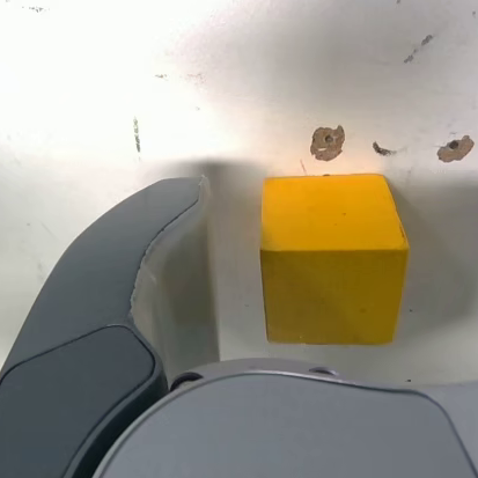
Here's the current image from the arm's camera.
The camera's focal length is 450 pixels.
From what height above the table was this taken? 138 millimetres
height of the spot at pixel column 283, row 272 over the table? 44 millimetres
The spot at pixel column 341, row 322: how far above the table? 45 millimetres
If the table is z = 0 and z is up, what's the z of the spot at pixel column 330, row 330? 46 millimetres
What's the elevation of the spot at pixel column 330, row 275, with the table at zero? 43 millimetres
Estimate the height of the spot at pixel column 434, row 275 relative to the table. 0 millimetres
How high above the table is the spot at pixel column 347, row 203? 18 millimetres
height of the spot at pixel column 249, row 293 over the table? 0 millimetres
